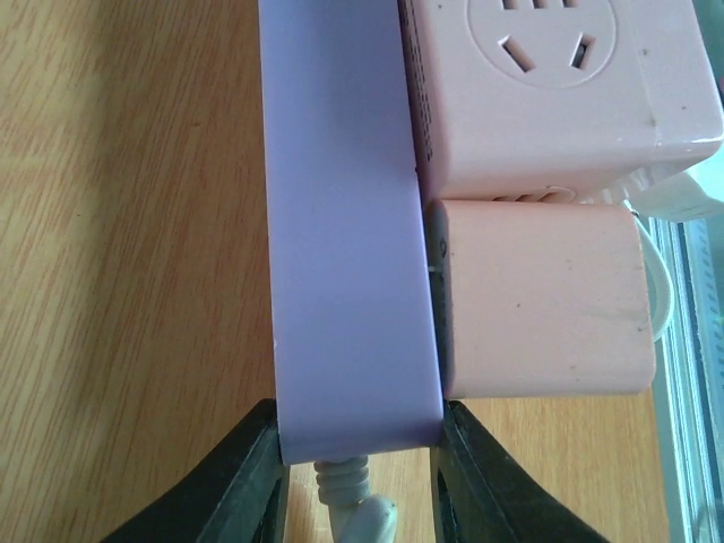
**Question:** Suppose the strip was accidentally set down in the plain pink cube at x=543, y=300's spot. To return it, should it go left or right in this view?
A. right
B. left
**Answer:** B

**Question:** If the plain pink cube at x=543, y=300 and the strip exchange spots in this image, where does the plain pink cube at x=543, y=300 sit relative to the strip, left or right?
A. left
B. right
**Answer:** A

